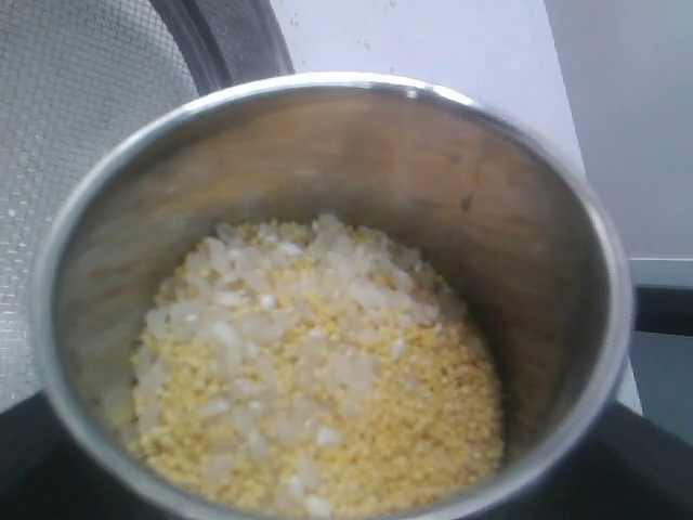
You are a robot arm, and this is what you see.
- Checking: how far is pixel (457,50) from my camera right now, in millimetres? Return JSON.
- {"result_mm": 374}
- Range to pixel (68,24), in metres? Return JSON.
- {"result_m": 0.187}
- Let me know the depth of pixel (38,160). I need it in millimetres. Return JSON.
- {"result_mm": 180}
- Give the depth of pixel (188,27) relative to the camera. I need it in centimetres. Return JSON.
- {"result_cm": 20.8}
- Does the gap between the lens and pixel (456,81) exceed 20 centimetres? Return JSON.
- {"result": true}
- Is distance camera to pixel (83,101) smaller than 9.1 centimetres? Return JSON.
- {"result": false}
